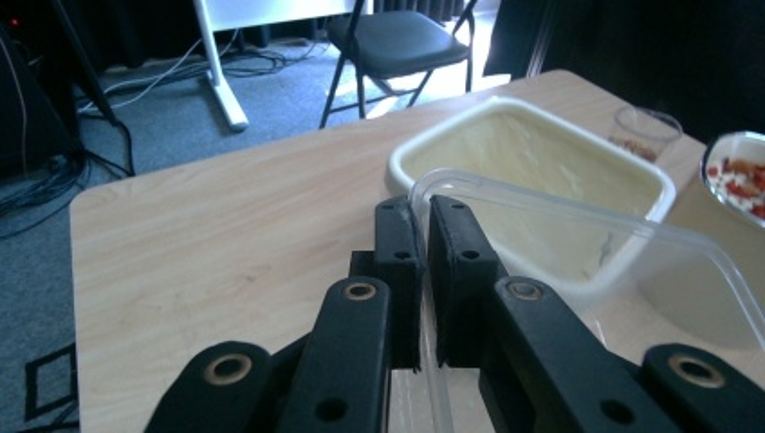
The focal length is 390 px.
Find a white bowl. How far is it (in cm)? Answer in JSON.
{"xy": [502, 141], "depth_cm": 33.8}
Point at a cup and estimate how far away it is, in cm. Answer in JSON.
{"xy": [646, 130], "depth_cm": 46.0}
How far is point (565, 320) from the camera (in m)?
0.063
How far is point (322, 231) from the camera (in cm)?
41.5
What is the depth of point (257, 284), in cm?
36.5
